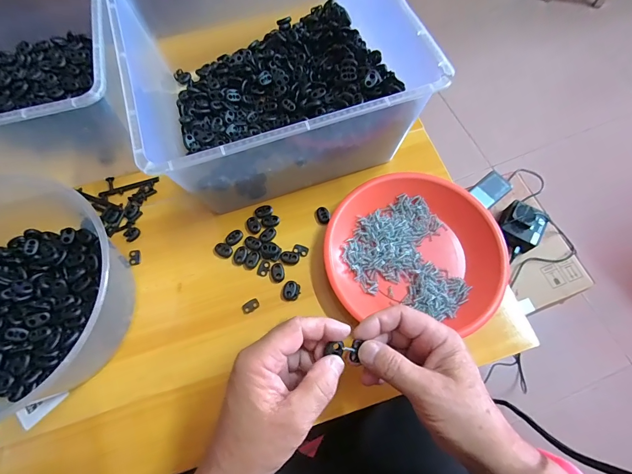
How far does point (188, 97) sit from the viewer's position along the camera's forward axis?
47.6cm

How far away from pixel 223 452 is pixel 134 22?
45.8 centimetres

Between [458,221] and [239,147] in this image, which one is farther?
[458,221]

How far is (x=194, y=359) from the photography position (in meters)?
0.360

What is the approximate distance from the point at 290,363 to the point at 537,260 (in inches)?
23.39

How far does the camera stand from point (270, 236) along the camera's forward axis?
0.412 m

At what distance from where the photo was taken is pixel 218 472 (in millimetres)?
233

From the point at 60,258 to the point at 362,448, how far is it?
415 mm

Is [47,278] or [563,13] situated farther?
[563,13]

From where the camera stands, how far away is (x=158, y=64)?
453 mm

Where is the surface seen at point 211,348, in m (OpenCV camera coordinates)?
(-0.110, 0.118, 0.364)

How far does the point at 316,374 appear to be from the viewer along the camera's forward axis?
257mm

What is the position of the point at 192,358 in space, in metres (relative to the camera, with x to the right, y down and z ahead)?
(-0.129, 0.127, 0.360)

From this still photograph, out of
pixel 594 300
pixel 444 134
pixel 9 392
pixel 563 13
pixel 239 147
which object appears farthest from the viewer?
pixel 563 13

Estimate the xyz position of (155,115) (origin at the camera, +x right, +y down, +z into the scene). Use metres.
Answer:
(-0.167, -0.126, 0.359)

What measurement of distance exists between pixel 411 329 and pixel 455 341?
0.034m

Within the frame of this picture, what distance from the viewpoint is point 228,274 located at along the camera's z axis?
0.398 metres

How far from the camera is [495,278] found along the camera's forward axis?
367 mm

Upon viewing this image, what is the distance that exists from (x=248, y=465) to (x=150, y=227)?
29.9 centimetres

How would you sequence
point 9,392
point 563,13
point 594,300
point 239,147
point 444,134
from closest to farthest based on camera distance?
point 239,147 < point 9,392 < point 594,300 < point 444,134 < point 563,13

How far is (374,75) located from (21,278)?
0.453 metres

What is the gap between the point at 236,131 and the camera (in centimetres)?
44.3
